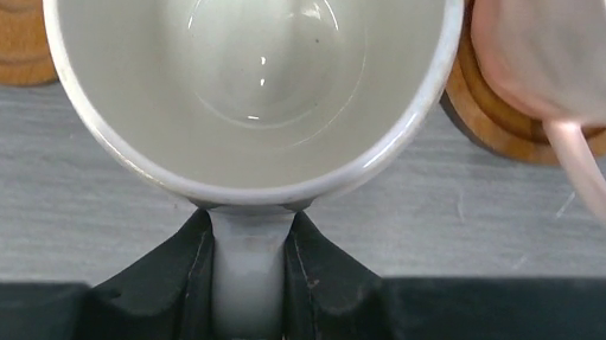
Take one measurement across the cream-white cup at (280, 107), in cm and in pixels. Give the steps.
True size ≈ 7.1 cm
Edges: (75, 107), (431, 107)
Size in pixels = 431 - 75 = 356 px
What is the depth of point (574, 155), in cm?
18.3
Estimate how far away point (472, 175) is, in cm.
22.2
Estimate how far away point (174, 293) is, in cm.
7.5
